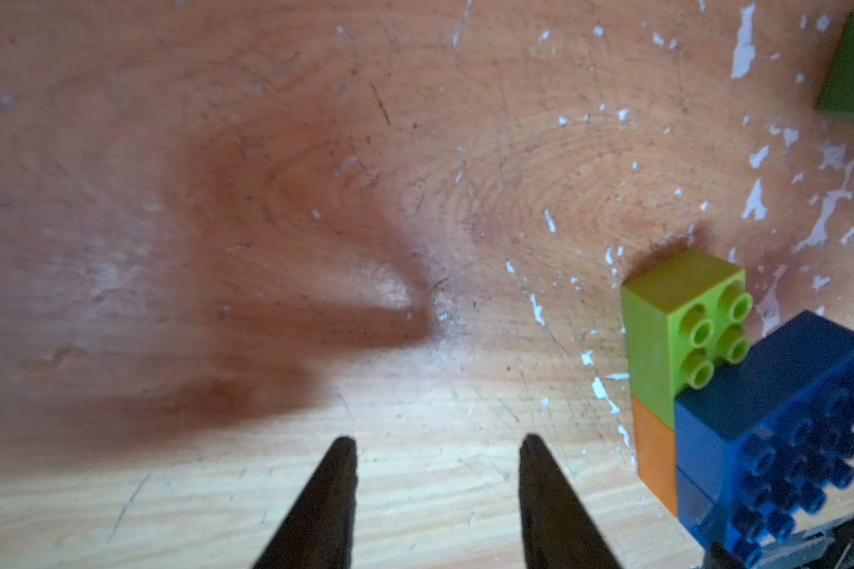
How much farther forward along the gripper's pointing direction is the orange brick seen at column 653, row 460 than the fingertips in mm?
44 mm
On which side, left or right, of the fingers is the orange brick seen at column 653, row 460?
Right
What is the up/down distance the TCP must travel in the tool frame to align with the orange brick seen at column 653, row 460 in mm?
64 mm down
